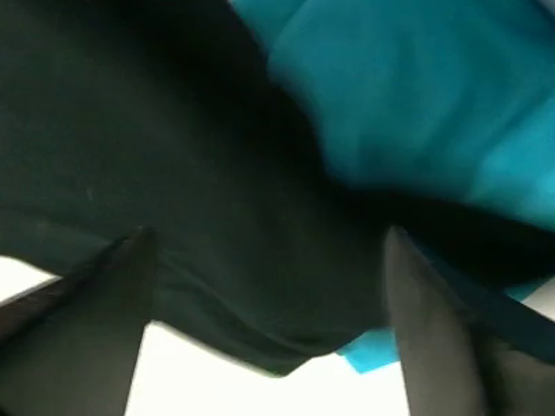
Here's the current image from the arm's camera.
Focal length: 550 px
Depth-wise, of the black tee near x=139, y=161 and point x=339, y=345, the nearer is the black tee near x=139, y=161.
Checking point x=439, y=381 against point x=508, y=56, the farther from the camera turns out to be point x=508, y=56.
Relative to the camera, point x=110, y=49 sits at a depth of 25 cm.
